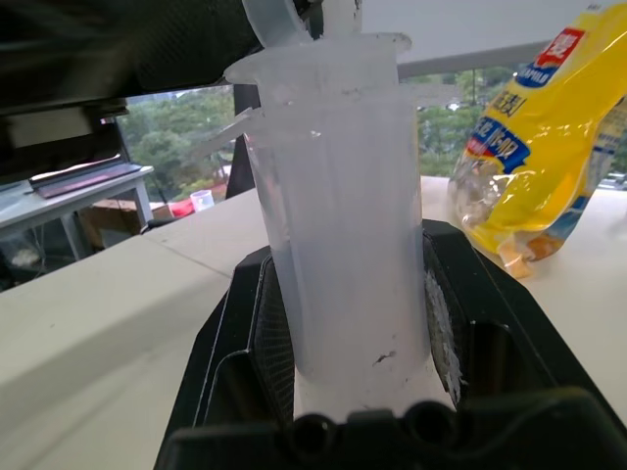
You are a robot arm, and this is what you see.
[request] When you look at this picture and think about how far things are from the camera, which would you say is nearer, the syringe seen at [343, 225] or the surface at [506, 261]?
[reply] syringe seen at [343, 225]
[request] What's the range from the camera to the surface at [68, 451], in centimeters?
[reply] 21.9
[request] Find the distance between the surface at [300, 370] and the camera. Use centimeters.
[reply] 8.7
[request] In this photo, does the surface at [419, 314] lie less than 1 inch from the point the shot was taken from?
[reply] No
